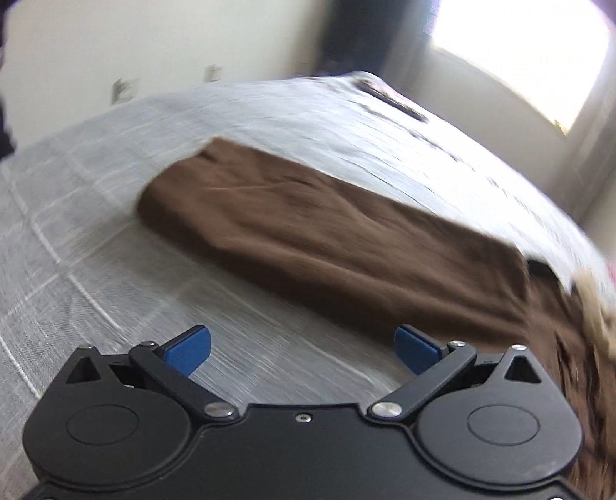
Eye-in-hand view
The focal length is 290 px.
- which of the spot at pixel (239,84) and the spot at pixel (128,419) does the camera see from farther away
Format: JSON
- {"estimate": "spot at pixel (239,84)"}
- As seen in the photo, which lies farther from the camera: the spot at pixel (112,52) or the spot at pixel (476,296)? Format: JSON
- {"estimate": "spot at pixel (112,52)"}
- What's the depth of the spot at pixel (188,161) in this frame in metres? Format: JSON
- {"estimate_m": 0.231}
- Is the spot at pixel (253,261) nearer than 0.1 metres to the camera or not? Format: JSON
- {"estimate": false}
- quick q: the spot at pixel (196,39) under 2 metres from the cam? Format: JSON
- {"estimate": true}
